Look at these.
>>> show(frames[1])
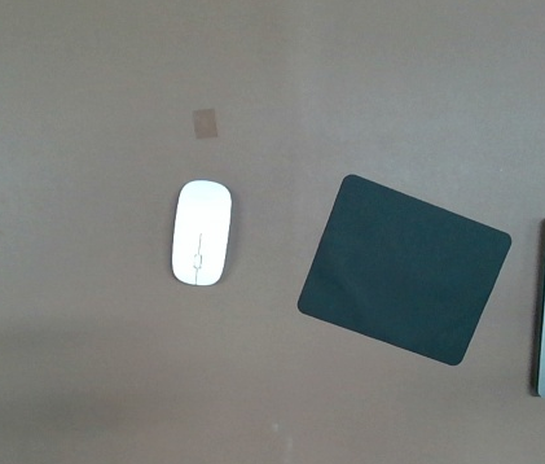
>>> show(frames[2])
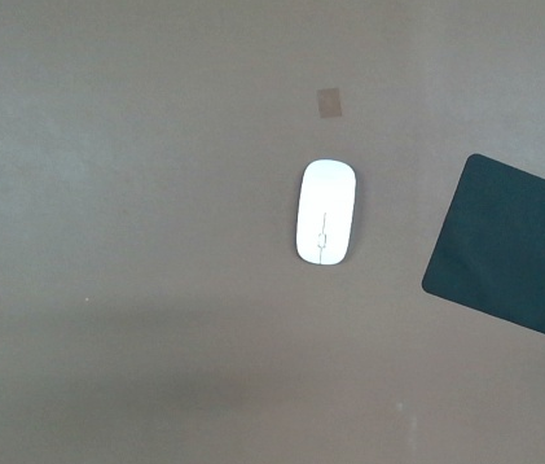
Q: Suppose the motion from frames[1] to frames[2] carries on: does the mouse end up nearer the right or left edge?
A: Right
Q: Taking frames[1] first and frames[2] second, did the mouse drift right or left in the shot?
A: Right
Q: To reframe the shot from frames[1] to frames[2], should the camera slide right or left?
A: Left
